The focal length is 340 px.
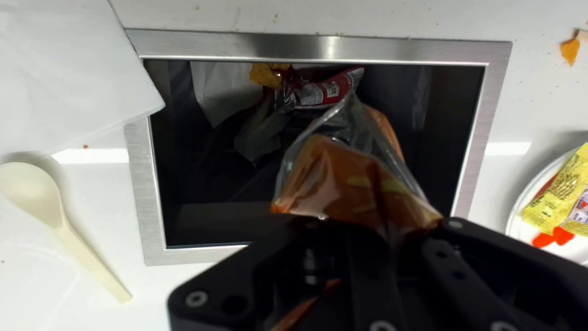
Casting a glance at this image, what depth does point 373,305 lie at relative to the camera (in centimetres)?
7.5

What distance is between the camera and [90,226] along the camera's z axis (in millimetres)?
267

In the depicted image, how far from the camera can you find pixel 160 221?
273 mm

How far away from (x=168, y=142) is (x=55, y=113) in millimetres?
77

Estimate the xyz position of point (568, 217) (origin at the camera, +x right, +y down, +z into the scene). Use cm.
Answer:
(25.3, 4.8, 31.4)

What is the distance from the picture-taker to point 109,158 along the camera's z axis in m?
0.249

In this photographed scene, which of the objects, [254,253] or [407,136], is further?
[407,136]

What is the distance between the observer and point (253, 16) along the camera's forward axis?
0.228m

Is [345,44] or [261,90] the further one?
[261,90]

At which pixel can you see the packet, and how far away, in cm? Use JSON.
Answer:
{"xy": [340, 177], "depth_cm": 12.2}

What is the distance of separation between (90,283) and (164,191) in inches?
4.09

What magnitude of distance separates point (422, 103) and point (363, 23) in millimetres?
114

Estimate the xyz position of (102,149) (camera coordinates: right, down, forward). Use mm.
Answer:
(-138, -11, 246)

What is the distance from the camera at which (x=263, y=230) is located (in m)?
0.308

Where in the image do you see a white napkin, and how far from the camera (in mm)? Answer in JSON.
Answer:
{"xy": [65, 68], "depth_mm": 221}

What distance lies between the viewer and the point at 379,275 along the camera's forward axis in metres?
0.088

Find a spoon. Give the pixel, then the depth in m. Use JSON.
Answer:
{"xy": [37, 193], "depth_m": 0.243}

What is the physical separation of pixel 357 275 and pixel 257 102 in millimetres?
531

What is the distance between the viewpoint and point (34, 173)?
237 mm

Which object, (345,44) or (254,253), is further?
(345,44)

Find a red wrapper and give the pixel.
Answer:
[331, 92]
